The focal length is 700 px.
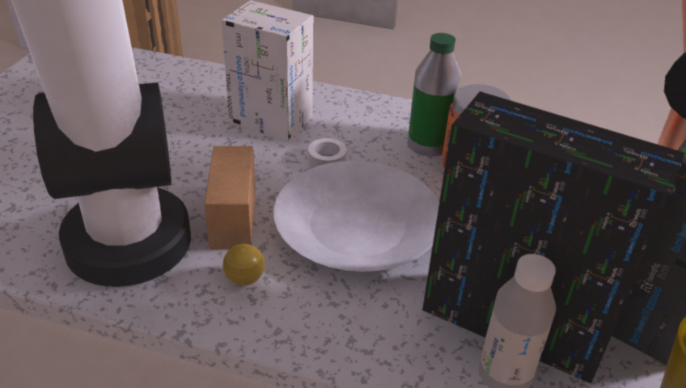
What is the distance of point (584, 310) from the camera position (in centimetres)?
60.1

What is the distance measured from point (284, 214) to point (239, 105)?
21.3cm

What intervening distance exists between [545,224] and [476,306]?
0.425 feet

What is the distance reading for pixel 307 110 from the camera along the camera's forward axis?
95.2cm

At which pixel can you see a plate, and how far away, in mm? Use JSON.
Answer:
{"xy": [357, 216], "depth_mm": 810}

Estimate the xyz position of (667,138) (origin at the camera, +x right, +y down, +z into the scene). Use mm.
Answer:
(364, -62, 785)

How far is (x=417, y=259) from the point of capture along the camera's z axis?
0.76 metres

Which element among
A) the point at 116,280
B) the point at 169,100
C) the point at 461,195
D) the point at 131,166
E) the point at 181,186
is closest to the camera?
the point at 461,195

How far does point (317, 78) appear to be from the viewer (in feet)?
7.42

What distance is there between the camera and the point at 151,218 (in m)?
0.72

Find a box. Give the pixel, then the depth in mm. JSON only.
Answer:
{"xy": [268, 69], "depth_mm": 873}

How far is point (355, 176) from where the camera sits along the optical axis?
33.57 inches

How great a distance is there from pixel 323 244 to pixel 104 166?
9.83 inches

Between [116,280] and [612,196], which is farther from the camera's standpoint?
[116,280]

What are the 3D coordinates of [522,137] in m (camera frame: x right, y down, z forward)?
(0.142, -0.045, 0.554)

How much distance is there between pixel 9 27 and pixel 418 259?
87.28 inches

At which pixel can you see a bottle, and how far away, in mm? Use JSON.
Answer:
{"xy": [519, 325], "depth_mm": 574}

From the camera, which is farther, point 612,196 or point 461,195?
point 461,195

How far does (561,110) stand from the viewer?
2.16 meters

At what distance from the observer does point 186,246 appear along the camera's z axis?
2.463 feet
